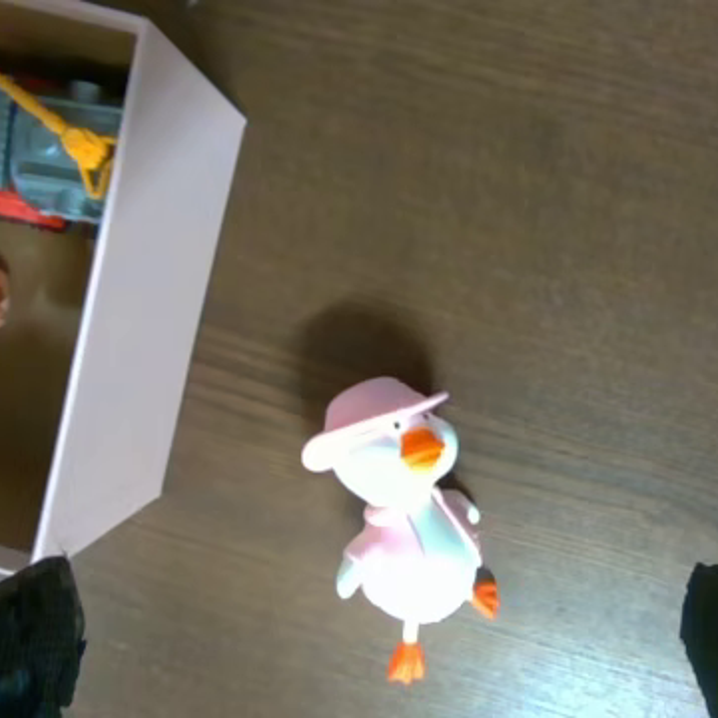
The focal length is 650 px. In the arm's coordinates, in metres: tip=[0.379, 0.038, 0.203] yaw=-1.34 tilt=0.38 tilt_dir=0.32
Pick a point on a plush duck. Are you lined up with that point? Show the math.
Plush duck: pixel (385, 445)
Where the gripper would land: (408, 425)
Offset right in the image ≈ -0.009 m
Offset up in the image ≈ -0.007 m
Image right, in the arm's axes = (cos(yaw), sin(yaw)) = (cos(-1.34), sin(-1.34)) = (0.229, -0.973)
Image up, in the arm's axes = (-sin(yaw), cos(yaw)) = (0.973, 0.229)
Move = offset right × image right + offset up × image up = -0.009 × (0.229, -0.973) + (-0.007) × (0.973, 0.229) = (-0.009, 0.007) m
Target = tip + move = (0.379, 0.038) + (-0.009, 0.007) = (0.370, 0.045) m
Length of the move = √((-0.009)² + 0.007²) = 0.011 m
Lined up (within 0.02 m)? 0.011 < 0.02, so yes
